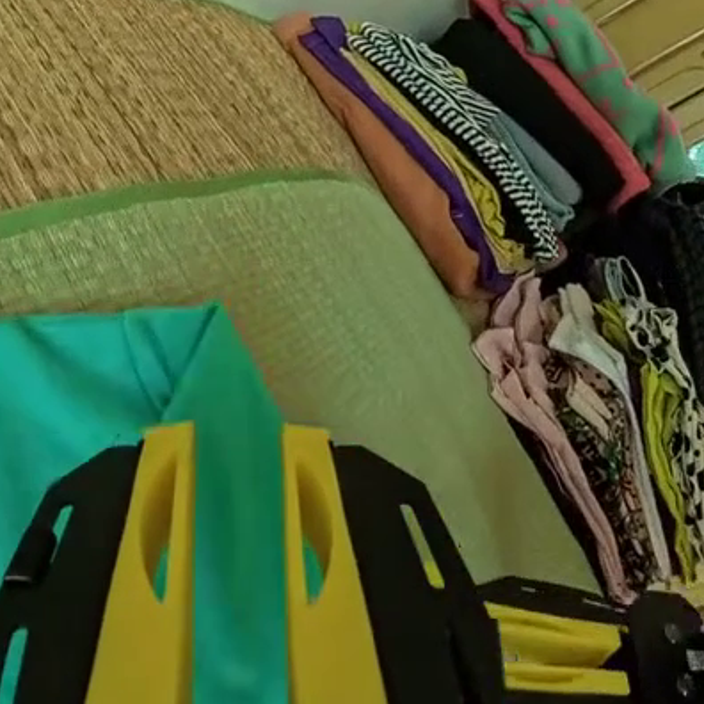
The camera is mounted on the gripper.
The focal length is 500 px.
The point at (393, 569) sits 84 mm from the camera.
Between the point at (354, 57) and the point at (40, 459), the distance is 643 mm.
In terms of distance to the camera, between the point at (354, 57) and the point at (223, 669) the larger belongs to the point at (354, 57).
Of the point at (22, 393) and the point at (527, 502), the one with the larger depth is the point at (527, 502).
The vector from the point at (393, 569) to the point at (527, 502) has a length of 559 mm.
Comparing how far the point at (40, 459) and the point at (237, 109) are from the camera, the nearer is the point at (40, 459).
